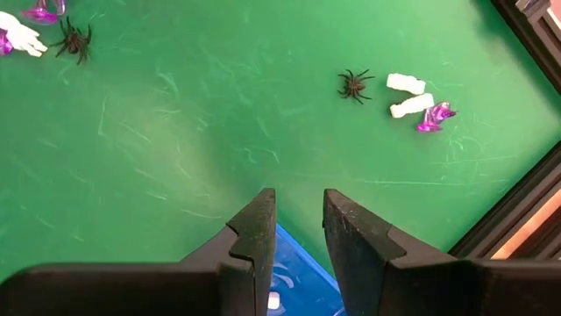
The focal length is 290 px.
gripper line-up move for the small black spider at column 353, row 87 ... Right: 0.055 metres, up: 0.024 metres
L/R of the small white trinket at column 401, row 82 w.r.t. gripper ... Right
tool tip to the small white trinket at column 401, row 82 along axis ... 0.157 metres
